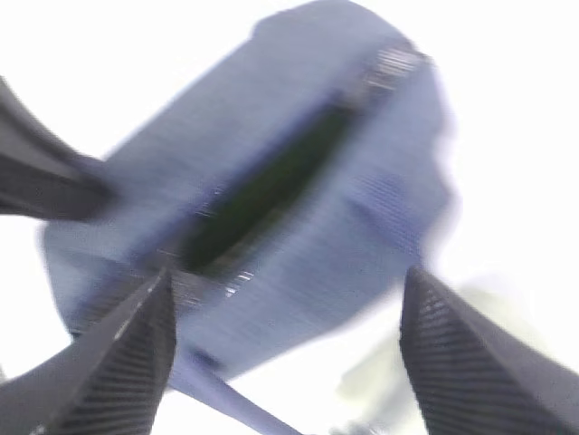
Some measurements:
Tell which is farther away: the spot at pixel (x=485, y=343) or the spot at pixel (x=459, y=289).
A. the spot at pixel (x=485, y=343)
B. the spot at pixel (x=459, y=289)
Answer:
B
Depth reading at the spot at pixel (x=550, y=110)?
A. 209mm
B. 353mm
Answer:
B
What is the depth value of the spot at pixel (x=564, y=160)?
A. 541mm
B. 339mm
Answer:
B
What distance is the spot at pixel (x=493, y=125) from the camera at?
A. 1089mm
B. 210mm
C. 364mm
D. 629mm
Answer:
C
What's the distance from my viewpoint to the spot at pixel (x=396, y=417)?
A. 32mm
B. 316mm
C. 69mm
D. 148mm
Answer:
B
